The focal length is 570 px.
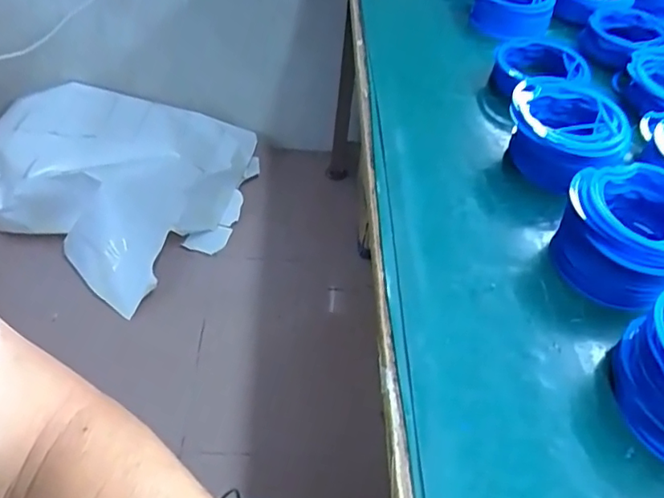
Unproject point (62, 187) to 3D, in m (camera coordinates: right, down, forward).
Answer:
(-0.620, -0.141, 1.312)

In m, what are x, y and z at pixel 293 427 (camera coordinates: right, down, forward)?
(-0.133, 0.617, 1.983)

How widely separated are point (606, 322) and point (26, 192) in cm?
127.9

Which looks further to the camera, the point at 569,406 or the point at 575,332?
the point at 575,332

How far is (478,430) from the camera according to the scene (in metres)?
0.359

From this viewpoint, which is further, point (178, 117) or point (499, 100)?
point (178, 117)

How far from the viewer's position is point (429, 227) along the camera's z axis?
1.614 ft

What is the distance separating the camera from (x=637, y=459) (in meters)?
0.365

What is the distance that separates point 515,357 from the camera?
40.4 cm

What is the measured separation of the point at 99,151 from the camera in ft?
4.581

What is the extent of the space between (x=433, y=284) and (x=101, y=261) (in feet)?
3.502

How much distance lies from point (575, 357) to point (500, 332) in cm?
5.4

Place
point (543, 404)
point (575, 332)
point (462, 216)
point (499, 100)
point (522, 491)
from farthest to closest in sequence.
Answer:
point (499, 100), point (462, 216), point (575, 332), point (543, 404), point (522, 491)

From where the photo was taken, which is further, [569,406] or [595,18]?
[595,18]

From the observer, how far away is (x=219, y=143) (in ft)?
4.841

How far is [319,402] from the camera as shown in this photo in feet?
6.425

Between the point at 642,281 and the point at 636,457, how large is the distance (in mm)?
130

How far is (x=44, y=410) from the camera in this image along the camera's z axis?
283 mm

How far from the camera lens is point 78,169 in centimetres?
130.1

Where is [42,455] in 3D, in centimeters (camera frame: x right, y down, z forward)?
(-14.2, 10.1, 28.0)

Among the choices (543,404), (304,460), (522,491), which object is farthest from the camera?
(304,460)

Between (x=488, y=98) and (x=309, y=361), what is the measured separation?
1.521 metres

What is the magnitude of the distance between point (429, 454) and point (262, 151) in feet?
4.854
